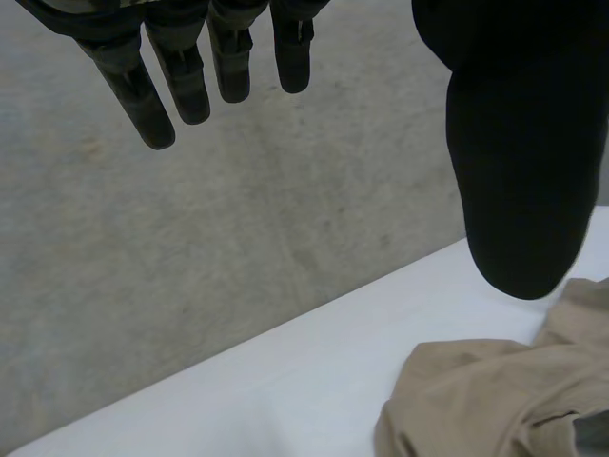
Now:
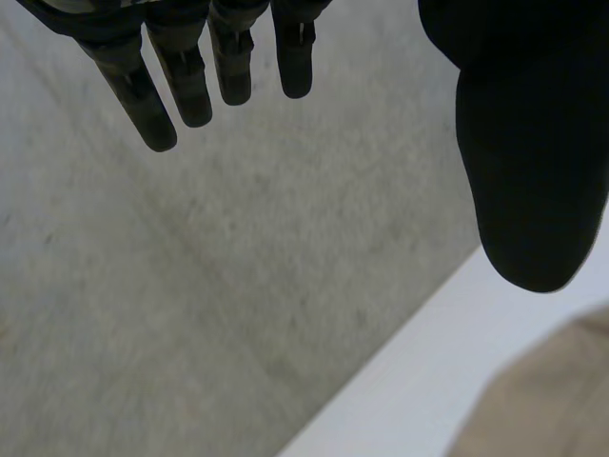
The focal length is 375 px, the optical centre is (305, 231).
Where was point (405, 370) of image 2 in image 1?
[410, 292]
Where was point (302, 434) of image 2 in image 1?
[306, 314]
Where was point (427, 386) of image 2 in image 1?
[426, 308]
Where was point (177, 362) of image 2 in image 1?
[224, 222]
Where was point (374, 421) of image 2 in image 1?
[372, 320]
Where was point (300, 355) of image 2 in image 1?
[324, 252]
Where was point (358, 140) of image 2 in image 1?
[440, 77]
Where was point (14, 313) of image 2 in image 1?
[106, 137]
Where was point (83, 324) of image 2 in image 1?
[157, 165]
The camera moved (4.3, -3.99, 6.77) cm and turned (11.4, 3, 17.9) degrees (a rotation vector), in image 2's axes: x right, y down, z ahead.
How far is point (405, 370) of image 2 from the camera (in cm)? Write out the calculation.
Match in image 1: (410, 292)
Lens distortion: small
With the camera's turn undone = (410, 292) rotated by (-11.4, -3, -17.9) degrees = (419, 335)
Disparity in y = 335 − 370 = -35 px
Pixels from centre = 335 − 231 = 104 px
Depth = (focal length × move down − pixels from centre × move ahead) ÷ disparity = (375 × (-3.99) − 104 × 6.77) ÷ (-35) = (-1496.25 − 704.08) ÷ (-35) = -2200.33 ÷ (-35) = 62.9 cm
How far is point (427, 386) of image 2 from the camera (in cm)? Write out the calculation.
Match in image 1: (426, 308)
Lens distortion: small
With the camera's turn undone = (426, 308) rotated by (-11.4, -3, -17.9) degrees = (441, 346)
Disparity in y = 346 − 386 = -40 px
Pixels from centre = 346 − 231 = 115 px
Depth = (focal length × move down − pixels from centre × move ahead) ÷ disparity = (375 × (-3.99) − 115 × 6.77) ÷ (-40) = (-1496.25 − 778.55) ÷ (-40) = -2274.8 ÷ (-40) = 56.9 cm
